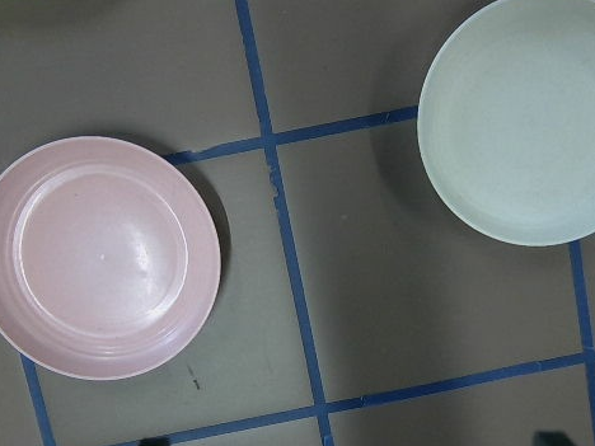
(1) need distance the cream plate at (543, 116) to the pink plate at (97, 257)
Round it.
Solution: around 39 centimeters
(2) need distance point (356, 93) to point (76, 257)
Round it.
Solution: around 27 centimeters
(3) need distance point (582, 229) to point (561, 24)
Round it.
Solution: around 17 centimeters
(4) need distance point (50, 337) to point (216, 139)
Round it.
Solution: around 22 centimeters
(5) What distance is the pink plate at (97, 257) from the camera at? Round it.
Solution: around 51 centimeters
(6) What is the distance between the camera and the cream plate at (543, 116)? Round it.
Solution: around 49 centimeters
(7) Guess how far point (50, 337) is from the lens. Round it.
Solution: around 51 centimeters
